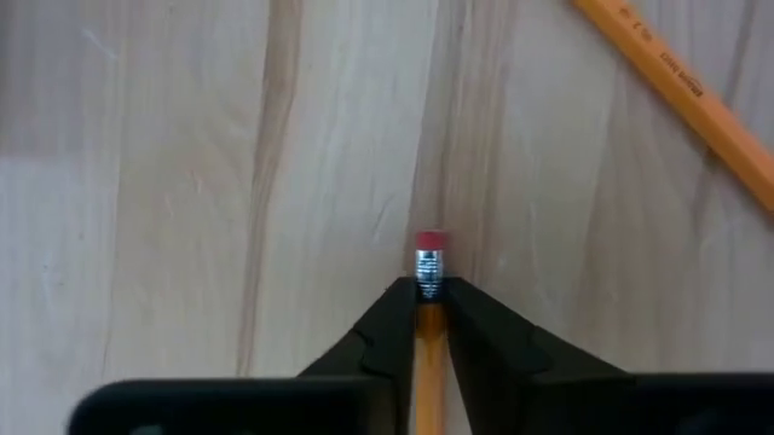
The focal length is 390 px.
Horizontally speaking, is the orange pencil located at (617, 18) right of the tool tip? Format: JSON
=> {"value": true}
